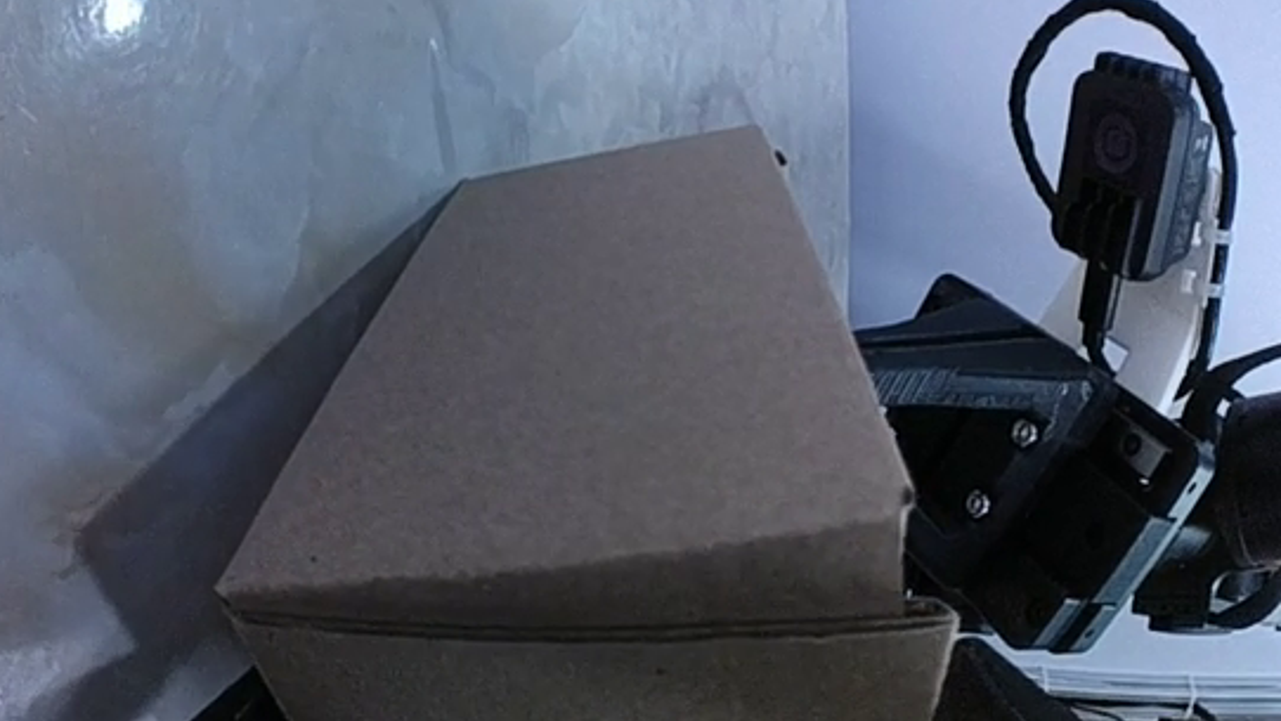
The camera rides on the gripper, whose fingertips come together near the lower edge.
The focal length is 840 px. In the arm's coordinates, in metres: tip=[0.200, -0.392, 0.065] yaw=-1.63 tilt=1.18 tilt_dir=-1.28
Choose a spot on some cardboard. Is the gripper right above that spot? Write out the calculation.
Cardboard: pixel (566, 589)
Where the gripper would land: (277, 593)
Offset right in the image ~ -0.025 m, after correcting for the viewing angle (in raw pixels, the point is right of the landing spot)
Offset up in the image ~ 0.030 m
Image right, in the arm's axes = (cos(yaw), sin(yaw)) = (cos(-1.63), sin(-1.63)) = (-0.059, -0.998)
Image up, in the arm's axes = (-sin(yaw), cos(yaw)) = (0.998, -0.059)
Move = offset right * image right + offset up * image up = -0.025 * (-0.059, -0.998) + 0.030 * (0.998, -0.059) = (0.031, 0.023) m
Goal = tip + move = (0.200, -0.392) + (0.031, 0.023) = (0.231, -0.369) m
Length of the move = sqrt(0.031**2 + 0.023**2) = 0.039 m
Lined up (within 0.02 m)? 0.039 >= 0.02, so no
